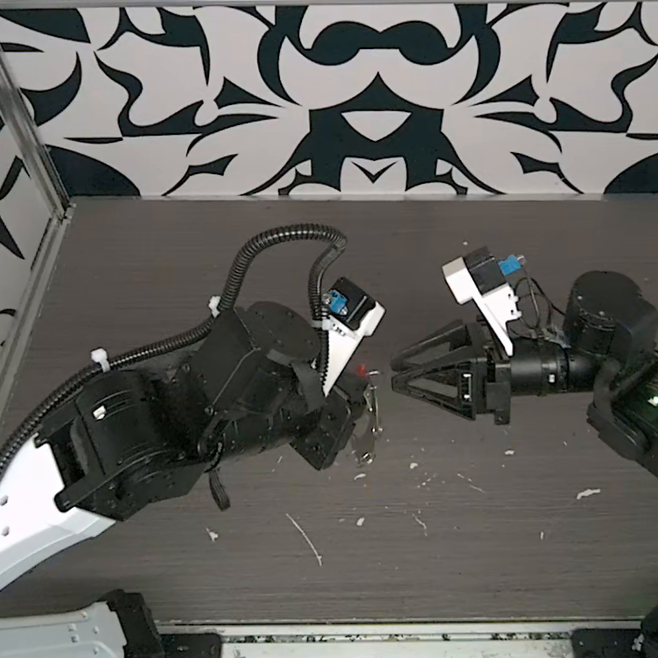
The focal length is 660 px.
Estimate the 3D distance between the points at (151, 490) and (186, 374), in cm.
7.5
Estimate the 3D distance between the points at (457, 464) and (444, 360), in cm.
38.0
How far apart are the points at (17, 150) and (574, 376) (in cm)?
100.2
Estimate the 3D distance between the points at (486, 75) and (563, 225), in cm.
33.8
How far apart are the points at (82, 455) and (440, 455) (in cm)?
61.0
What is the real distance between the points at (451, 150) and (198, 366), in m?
0.862
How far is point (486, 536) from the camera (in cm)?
84.9
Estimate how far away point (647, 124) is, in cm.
115.6
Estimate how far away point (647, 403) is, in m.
0.545
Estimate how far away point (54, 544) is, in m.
0.407
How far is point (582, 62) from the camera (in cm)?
107.1
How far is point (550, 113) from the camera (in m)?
1.146
